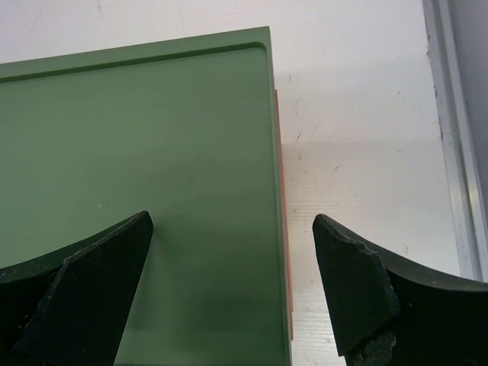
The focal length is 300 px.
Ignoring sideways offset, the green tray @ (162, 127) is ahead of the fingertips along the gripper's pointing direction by 4.4 cm.
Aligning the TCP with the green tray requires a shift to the left.
